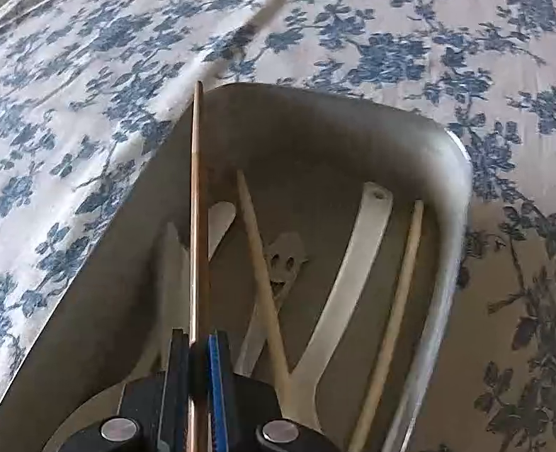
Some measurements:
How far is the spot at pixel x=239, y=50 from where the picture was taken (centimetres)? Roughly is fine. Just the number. 30
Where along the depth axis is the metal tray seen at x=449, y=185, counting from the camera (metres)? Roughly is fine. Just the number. 0.17
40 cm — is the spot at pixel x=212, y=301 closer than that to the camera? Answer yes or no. Yes.
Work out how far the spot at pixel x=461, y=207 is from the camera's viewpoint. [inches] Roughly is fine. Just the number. 6
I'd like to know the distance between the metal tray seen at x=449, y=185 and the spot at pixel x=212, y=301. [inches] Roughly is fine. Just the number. 4
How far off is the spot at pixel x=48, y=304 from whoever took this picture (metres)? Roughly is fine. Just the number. 0.20
